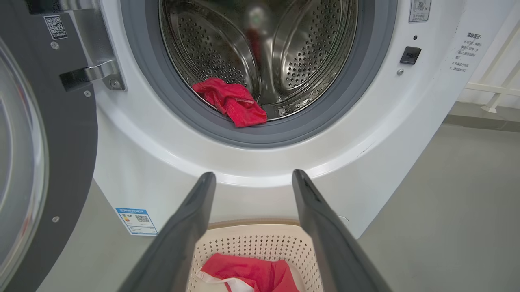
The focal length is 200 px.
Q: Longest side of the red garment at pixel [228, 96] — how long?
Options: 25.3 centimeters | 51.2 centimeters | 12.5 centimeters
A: 12.5 centimeters
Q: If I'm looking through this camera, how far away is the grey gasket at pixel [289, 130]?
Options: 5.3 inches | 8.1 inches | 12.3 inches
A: 12.3 inches
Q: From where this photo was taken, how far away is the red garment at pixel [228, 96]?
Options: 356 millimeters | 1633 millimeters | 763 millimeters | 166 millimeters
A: 356 millimeters
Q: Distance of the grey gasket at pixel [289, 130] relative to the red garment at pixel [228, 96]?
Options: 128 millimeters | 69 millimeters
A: 128 millimeters
